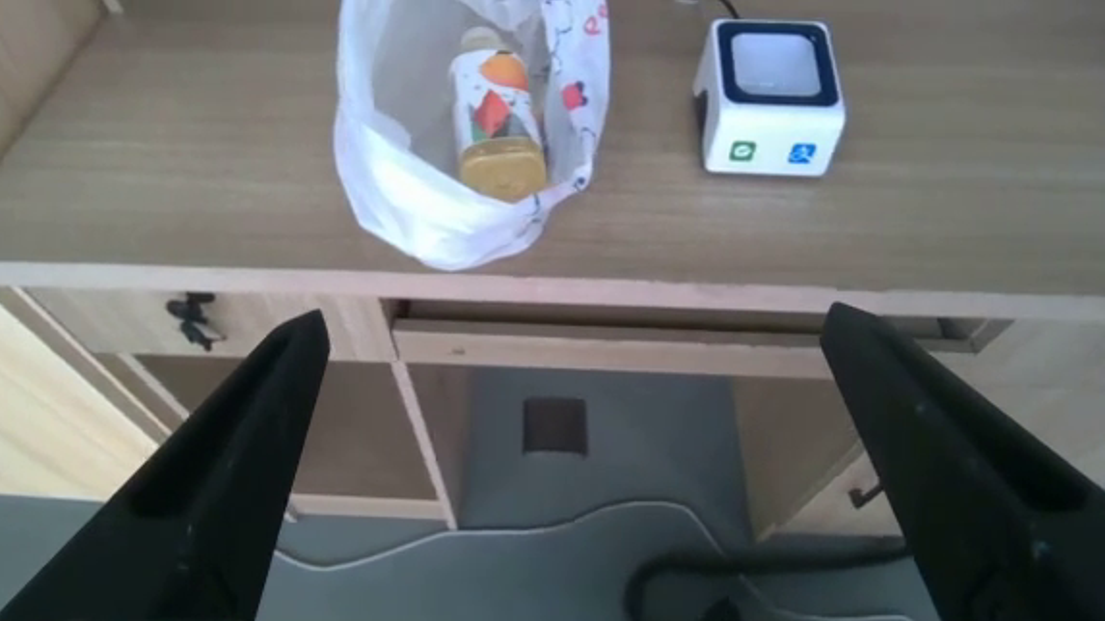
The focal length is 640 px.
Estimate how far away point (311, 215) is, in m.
0.491
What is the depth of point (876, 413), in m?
0.111
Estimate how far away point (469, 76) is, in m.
0.483
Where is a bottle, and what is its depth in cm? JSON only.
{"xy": [502, 164], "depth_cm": 44.1}
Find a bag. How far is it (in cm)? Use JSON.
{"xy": [450, 226], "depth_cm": 40.3}
